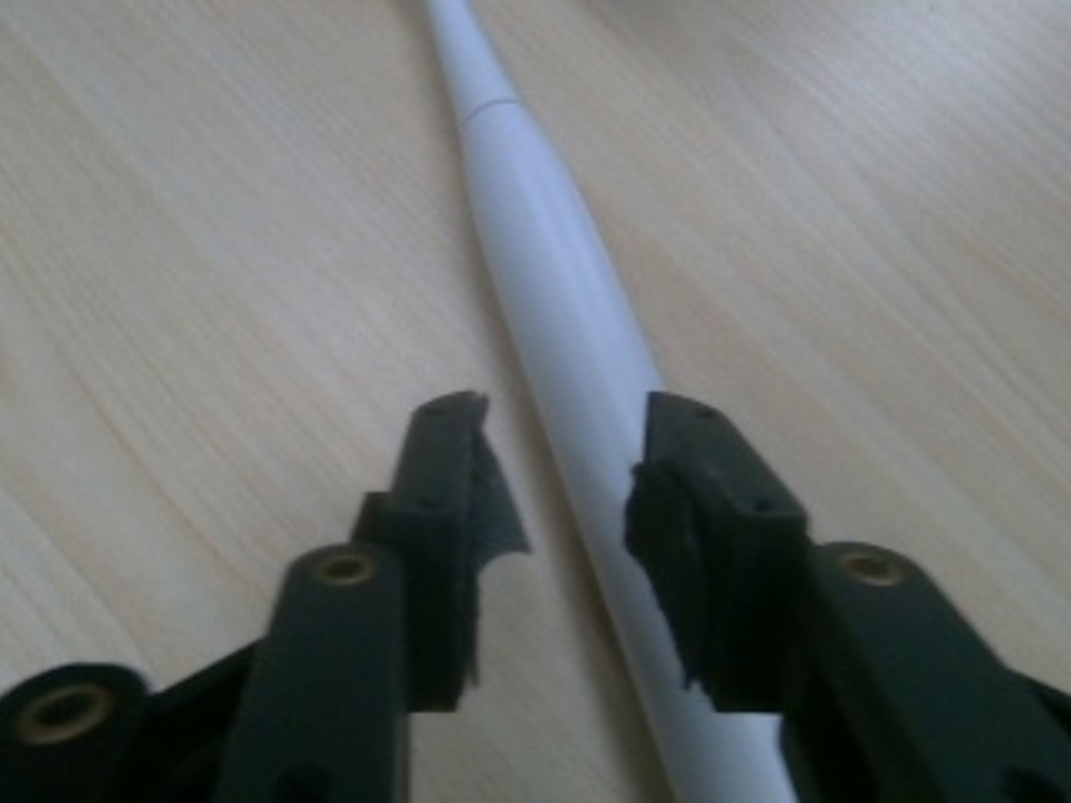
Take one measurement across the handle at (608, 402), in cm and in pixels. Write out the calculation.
Physical size ≈ 2.3 cm
Endpoints: (543, 426), (660, 384)
Apparent size = sqrt((660 - 543)^2 + (426 - 384)^2) = 124 px
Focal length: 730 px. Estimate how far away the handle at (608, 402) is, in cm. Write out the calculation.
Distance from the camera = focal length * physical size / apparent size = 730 * 2.3 / 124 = 13.5 cm
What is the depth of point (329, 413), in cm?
15.3
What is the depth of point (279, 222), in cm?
16.6
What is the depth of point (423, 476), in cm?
8.1
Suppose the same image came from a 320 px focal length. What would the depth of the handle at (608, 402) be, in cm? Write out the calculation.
Distance from the camera = focal length * physical size / apparent size = 320 * 2.3 / 124 = 5.9 cm
